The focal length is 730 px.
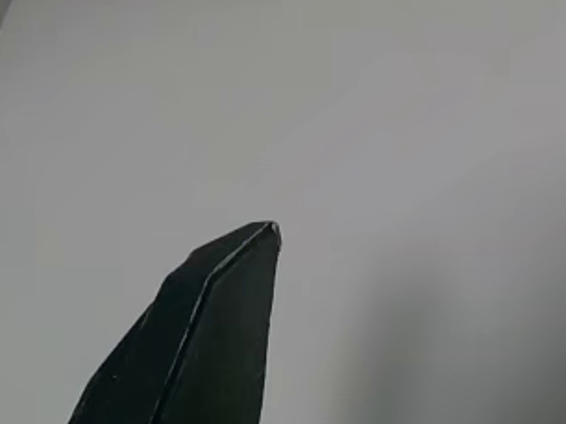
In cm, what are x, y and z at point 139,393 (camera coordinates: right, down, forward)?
(-1.6, 2.0, 8.4)

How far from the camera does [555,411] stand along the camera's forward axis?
0.159 meters

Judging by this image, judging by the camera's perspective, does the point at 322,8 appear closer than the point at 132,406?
No

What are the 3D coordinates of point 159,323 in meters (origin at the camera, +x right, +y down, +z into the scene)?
(-0.015, 0.014, 0.095)

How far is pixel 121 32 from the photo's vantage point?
0.314m

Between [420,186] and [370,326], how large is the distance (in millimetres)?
51

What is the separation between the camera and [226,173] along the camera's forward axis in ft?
0.777

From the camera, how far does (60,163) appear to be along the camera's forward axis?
0.844 ft

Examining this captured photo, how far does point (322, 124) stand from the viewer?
24.5cm

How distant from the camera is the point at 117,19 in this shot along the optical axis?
323mm

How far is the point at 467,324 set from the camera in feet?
0.588

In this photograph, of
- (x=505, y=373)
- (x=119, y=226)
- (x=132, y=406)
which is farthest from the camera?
(x=119, y=226)

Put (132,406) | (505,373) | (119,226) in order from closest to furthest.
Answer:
1. (132,406)
2. (505,373)
3. (119,226)

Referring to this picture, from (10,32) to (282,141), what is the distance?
0.158 meters

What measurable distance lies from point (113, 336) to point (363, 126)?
10.1cm

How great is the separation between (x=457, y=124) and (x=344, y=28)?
76 millimetres

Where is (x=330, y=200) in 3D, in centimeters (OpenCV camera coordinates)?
(1.4, -0.3, 21.9)

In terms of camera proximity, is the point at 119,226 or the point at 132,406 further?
the point at 119,226

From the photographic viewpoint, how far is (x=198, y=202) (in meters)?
0.229

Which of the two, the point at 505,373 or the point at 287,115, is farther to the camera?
the point at 287,115

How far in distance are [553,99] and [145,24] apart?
0.569 feet

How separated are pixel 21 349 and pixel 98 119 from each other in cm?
9.6

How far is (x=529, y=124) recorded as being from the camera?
22.6 cm
